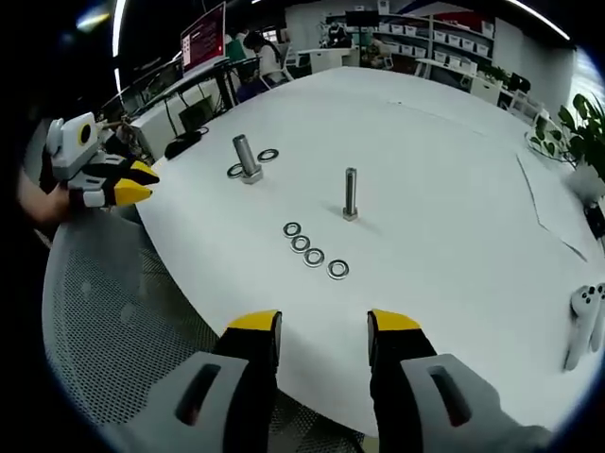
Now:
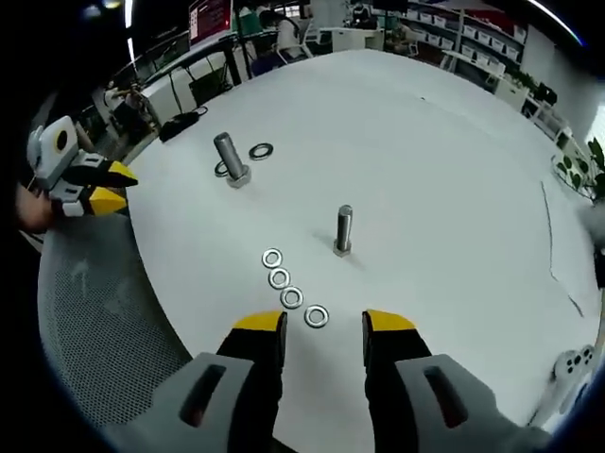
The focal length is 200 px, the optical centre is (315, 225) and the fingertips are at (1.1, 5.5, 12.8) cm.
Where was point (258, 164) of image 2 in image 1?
[267, 165]
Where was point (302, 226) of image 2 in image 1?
[313, 203]
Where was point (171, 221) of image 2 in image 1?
[191, 217]
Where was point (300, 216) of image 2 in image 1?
[310, 197]
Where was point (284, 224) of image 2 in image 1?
[298, 204]
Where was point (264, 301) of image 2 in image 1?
[289, 266]
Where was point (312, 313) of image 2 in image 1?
[334, 267]
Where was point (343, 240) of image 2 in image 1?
[351, 201]
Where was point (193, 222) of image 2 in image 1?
[213, 214]
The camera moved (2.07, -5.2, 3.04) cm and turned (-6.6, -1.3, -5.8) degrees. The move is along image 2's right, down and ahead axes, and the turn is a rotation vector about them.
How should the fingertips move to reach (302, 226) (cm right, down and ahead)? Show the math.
Same point in image 1: (313, 203)
Lens distortion: small
Corrected for the turn = (313, 203) rotated by (6.6, 1.3, 5.8) degrees = (321, 179)
Parallax in y = 179 - 226 = -47 px
Pixels from centre = 179 - 225 = -46 px
Depth = (focal length * move down - pixels from centre * move ahead) / parallax = (200 * (-5.2) - (-46) * 3.04) / (-47) = (-1040 - (-139.84)) / (-47) = -900.16 / (-47) = 19.2 cm
Right of the camera = (x - centre x) * depth / focal length = (302 - 315) * 19.2 / 200 = -1.2 cm
Down from the camera = (y - centre y) * depth / focal length = (226 - 225) * 19.2 / 200 = 0.1 cm
From the fingertips = (right, down, depth) - fingertips = (-1.2, 0.1, 19.2) - (1.1, 5.5, 12.8) = (-2.3, -5.4, 6.4) cm
Between the fingers? no
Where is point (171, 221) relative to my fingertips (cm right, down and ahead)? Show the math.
Same point in image 1: (191, 217)
Lens distortion: too large to triangulate
Estimated depth ≈ 21.5 cm
Right of the camera ≈ -19.2 cm
Down from the camera ≈ -0.6 cm
From the fingertips = (right, down, depth) - fingertips = (-19.2, -0.6, 21.5) - (1.1, 5.5, 12.8) = (-20.3, -6.1, 8.7) cm
Between the fingers? no
